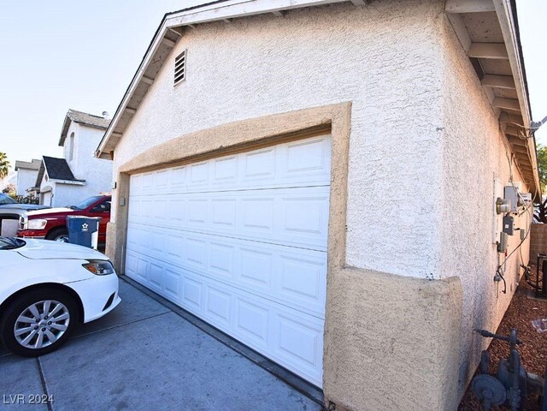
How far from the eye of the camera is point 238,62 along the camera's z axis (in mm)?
3740

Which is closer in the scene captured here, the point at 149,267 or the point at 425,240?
the point at 425,240

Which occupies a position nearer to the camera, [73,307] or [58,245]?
[73,307]

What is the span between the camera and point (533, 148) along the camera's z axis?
5184 millimetres

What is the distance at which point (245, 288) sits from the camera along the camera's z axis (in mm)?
3631

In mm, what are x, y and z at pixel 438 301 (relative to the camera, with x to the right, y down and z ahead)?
(1134, 663, 1952)

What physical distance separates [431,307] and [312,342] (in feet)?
4.33

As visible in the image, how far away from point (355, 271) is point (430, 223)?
69cm

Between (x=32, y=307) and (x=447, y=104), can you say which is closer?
(x=447, y=104)

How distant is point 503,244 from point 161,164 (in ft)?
19.3

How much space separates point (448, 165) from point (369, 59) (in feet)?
3.65

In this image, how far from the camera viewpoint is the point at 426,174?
2086 millimetres

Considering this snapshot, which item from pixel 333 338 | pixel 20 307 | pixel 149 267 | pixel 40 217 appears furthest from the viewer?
pixel 40 217

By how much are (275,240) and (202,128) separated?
214 cm

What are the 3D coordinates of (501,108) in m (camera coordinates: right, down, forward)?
(2.95, -1.26, 3.67)

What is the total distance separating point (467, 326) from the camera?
2832mm

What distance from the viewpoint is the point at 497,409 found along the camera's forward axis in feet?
8.63

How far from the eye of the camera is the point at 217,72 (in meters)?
4.10

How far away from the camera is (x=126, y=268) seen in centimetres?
694

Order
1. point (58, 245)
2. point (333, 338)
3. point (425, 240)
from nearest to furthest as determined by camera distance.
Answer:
point (425, 240), point (333, 338), point (58, 245)

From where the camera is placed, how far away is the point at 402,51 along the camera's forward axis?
2.27 meters

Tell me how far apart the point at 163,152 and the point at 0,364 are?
3501 millimetres

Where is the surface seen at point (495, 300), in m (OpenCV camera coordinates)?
(3.33, 1.42, 4.25)
